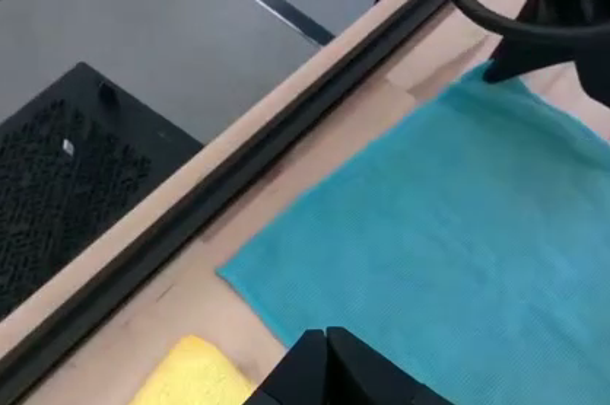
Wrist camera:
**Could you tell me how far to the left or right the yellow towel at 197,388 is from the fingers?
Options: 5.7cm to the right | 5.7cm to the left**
5.7cm to the left

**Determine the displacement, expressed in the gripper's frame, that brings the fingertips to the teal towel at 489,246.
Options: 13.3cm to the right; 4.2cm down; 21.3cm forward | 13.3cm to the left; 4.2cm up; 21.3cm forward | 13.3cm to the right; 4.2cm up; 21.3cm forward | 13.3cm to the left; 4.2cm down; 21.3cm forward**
13.3cm to the right; 4.2cm down; 21.3cm forward

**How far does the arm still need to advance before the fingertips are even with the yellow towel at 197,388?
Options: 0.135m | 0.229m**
0.135m

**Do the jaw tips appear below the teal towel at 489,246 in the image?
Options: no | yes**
yes

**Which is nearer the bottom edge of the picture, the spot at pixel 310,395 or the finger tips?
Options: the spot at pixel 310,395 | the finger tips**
the spot at pixel 310,395

